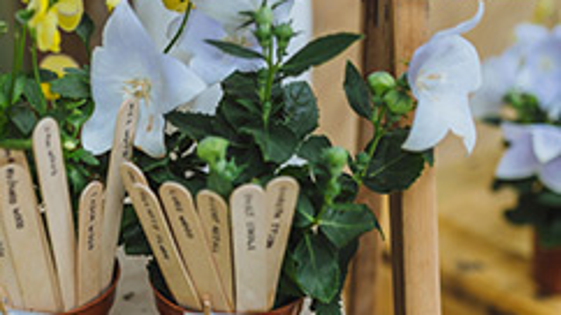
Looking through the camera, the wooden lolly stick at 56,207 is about 0.916 meters away.
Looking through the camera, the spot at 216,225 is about 0.900 meters away.
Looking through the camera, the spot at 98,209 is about 0.928 meters away.
